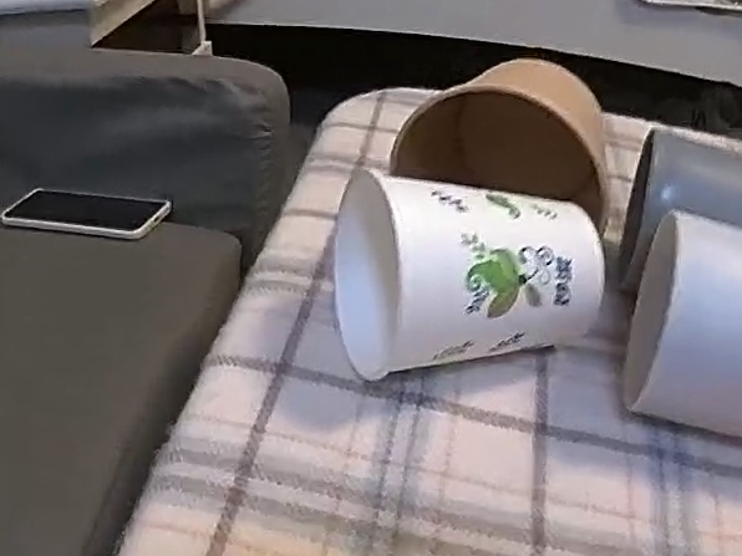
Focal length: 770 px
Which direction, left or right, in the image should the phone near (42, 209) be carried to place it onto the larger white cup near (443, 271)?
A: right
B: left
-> A
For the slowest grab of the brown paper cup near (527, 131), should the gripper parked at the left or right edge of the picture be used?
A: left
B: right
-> A
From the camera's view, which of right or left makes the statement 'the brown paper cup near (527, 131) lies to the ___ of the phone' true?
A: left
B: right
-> B
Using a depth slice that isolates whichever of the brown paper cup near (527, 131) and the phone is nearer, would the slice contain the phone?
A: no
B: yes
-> A
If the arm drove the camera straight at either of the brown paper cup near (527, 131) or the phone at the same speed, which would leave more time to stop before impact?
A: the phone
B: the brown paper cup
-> A
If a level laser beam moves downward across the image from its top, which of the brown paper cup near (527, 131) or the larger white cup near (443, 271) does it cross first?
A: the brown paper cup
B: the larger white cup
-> A
